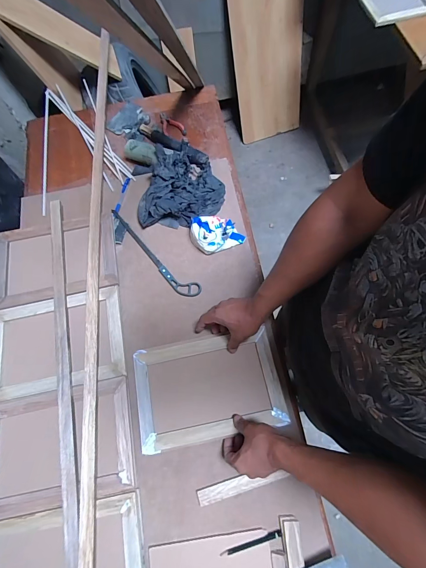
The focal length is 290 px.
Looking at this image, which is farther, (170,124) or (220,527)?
(170,124)

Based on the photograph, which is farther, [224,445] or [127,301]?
[127,301]

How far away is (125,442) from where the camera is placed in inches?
22.75

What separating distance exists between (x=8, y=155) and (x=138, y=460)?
126.2 centimetres

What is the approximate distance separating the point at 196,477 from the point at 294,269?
44.5 centimetres

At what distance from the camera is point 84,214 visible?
0.77 m

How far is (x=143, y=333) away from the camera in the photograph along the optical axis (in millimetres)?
668

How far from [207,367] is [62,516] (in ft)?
1.24

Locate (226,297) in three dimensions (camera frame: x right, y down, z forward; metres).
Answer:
(0.032, 0.032, 0.691)

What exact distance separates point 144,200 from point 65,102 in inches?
21.37

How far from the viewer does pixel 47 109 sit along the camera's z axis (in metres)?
0.94

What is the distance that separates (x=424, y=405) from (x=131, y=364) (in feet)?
1.74

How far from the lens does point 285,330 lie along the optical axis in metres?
0.62

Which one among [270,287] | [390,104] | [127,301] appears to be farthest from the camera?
[390,104]

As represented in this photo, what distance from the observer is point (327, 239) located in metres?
0.39

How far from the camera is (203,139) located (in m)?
0.86

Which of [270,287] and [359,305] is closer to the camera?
[359,305]

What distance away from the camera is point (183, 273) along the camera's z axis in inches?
27.92

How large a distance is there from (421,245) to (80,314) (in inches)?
25.66

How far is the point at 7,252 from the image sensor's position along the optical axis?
739 millimetres

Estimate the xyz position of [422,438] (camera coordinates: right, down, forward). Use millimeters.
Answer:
(180, 132, 248)

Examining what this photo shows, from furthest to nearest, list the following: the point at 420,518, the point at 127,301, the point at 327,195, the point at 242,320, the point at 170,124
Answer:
1. the point at 170,124
2. the point at 127,301
3. the point at 242,320
4. the point at 327,195
5. the point at 420,518

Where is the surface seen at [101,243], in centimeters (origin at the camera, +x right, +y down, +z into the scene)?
(-27.7, -10.2, 72.2)
